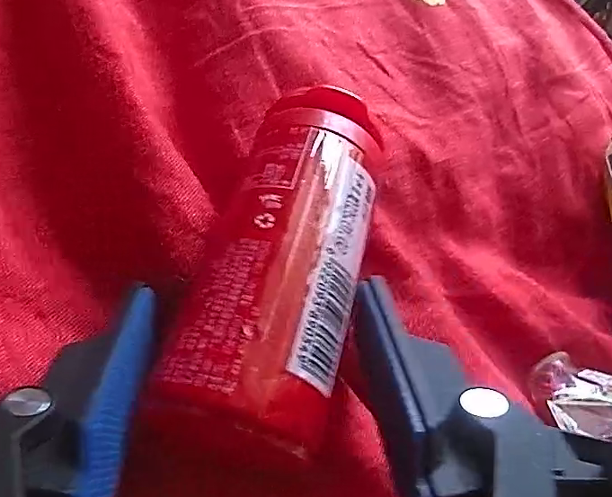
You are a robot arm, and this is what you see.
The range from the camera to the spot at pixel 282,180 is 4.7 inches.
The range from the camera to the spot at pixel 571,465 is 2.9 inches.
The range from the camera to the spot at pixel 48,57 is 5.6 inches.
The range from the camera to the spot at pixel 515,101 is 8.1 inches.
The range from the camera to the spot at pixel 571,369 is 5.7 inches.
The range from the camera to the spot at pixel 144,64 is 6.6 inches.
